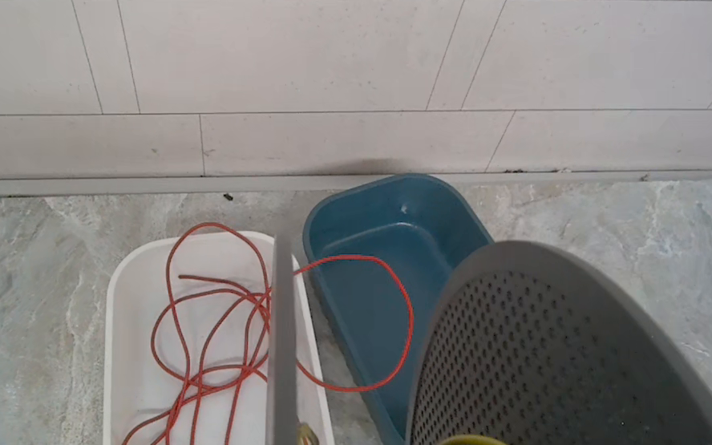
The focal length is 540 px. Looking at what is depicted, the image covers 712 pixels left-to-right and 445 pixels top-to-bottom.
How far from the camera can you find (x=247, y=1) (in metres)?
0.448

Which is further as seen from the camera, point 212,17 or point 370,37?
point 370,37

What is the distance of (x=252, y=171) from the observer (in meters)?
0.611

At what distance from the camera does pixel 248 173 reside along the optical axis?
612 millimetres

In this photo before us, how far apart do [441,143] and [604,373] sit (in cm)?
52.9

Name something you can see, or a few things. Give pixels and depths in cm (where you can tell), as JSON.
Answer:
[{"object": "white tray", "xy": [126, 352], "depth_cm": 41.9}, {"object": "tangled red wire", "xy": [194, 378]}]

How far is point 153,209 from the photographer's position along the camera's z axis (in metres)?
0.538

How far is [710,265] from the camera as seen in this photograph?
2.060 ft

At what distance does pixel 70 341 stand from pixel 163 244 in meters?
0.122

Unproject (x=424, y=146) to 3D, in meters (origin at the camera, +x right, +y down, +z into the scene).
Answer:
(0.070, -0.079, 0.629)

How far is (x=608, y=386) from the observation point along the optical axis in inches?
4.44

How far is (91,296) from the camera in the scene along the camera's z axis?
0.475 meters

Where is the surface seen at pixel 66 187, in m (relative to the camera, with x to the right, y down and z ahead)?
(-0.314, -0.035, 0.536)

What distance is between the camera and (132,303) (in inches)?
17.21

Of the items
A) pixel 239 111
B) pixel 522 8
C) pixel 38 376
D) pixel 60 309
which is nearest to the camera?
pixel 38 376

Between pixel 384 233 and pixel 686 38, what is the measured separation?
33.1 cm

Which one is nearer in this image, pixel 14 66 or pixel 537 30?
pixel 14 66

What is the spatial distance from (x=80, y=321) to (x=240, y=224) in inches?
6.99
